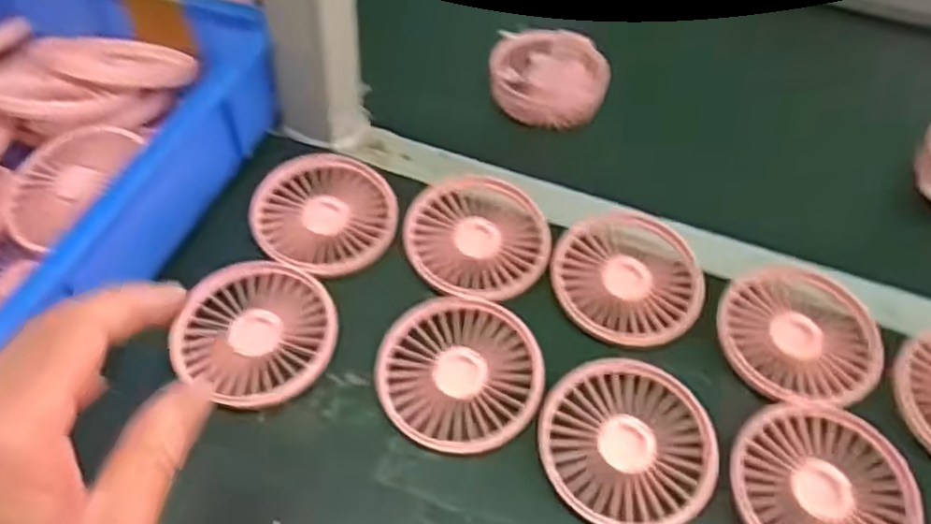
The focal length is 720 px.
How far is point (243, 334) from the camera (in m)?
0.397
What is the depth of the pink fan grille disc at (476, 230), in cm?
45.2
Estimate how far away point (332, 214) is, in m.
0.456
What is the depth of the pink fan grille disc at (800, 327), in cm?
41.5
